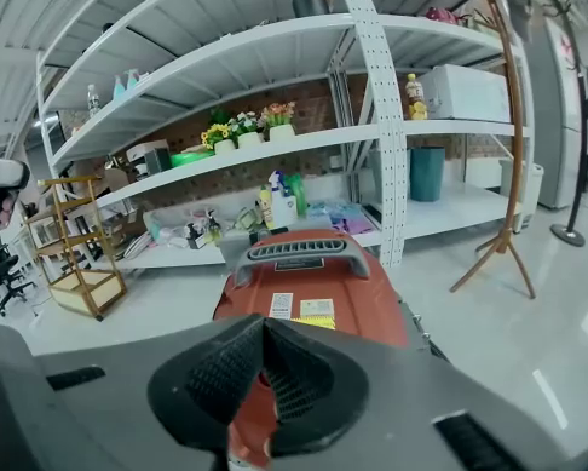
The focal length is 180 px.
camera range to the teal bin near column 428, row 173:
33.8in
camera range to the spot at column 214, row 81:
29.0in
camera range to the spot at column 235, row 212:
53.8in
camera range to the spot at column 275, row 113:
29.0in
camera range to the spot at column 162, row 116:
36.5in
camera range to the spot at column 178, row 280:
38.3in
